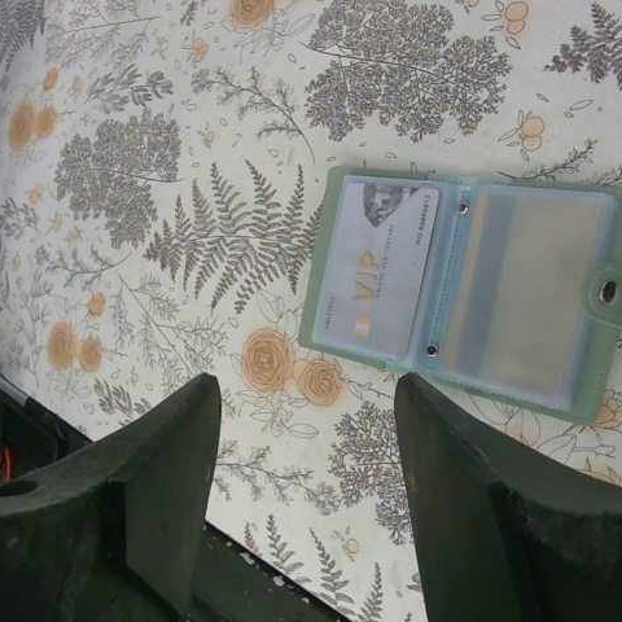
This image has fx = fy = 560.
1. Okay, and how long is the pale VIP card?
A. 33 centimetres
B. 9 centimetres
C. 63 centimetres
D. 17 centimetres
B
2. how far away is the sage-green card holder @ [477, 290] from the pale VIP card @ [375, 268]
A. 6 centimetres
B. 12 centimetres
C. 25 centimetres
A
3. Give me the depth of the pale VIP card.
A. 29 centimetres
B. 15 centimetres
A
